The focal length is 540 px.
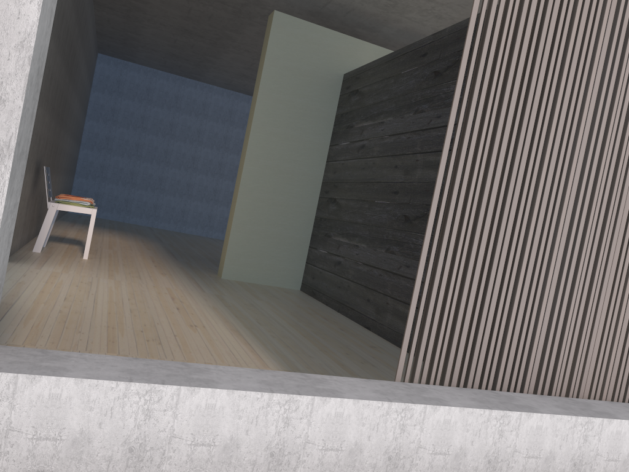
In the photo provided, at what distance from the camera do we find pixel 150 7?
252 inches

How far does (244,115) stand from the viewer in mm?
10256

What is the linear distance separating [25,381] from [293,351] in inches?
72.0

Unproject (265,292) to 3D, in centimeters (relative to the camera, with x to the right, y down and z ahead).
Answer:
(-43, 49, 471)

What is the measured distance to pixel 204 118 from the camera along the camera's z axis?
10003mm

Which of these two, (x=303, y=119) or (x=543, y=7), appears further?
(x=303, y=119)

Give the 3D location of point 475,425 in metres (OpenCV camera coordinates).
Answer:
(0.46, 0.54, 1.55)

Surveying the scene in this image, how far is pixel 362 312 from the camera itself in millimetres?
4057

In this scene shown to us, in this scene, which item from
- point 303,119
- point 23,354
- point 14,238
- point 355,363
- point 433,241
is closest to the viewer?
point 23,354

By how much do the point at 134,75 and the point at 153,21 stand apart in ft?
9.25

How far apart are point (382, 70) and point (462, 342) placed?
10.5ft

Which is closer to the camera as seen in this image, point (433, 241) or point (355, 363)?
point (433, 241)

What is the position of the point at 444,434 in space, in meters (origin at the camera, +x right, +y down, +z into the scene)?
(0.36, 0.55, 1.51)

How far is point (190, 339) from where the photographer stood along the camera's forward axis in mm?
2675

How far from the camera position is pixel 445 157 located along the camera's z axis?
5.47 feet

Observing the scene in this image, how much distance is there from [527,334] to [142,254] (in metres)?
4.52

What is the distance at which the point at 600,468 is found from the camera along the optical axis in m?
1.74

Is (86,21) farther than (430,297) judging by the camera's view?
Yes

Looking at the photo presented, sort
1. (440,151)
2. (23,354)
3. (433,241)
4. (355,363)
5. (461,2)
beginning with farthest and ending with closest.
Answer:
(461,2)
(440,151)
(355,363)
(433,241)
(23,354)

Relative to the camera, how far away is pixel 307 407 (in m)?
1.36

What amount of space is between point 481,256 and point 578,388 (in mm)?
684

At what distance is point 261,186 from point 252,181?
4.1 inches

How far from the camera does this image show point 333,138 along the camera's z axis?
524 cm
